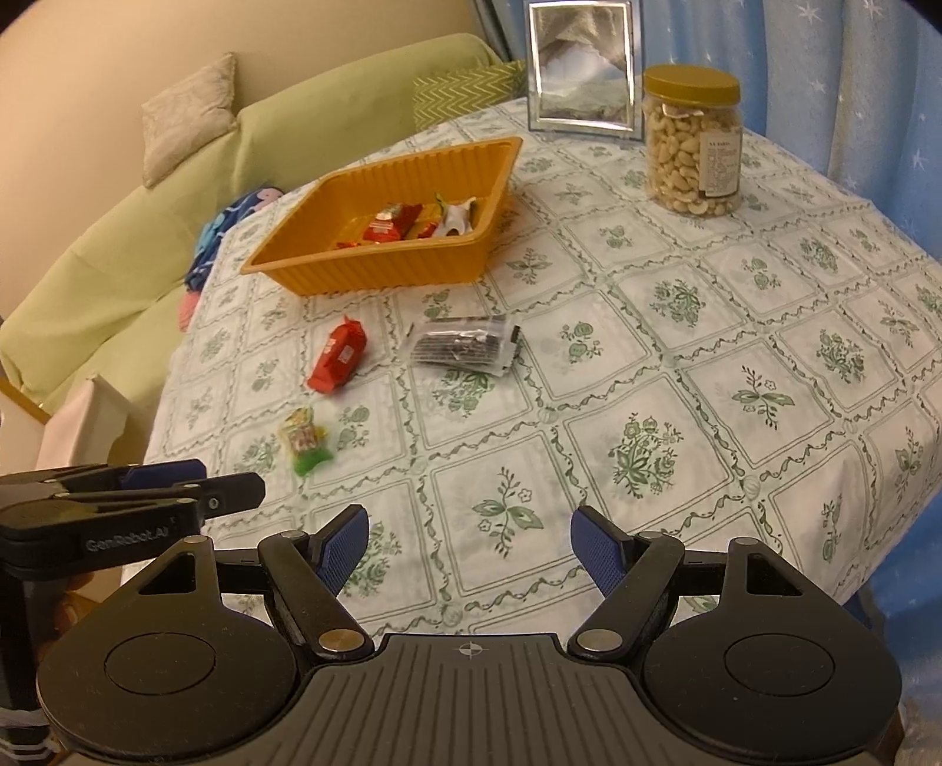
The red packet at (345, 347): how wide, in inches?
Roughly 1.2in.
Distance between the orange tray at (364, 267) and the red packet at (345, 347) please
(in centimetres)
Roughly 9.3cm.
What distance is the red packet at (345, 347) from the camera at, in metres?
Roughly 0.334m.
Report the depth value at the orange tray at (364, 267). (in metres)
Roughly 0.380m.
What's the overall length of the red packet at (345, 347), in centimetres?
Roughly 6.3cm.
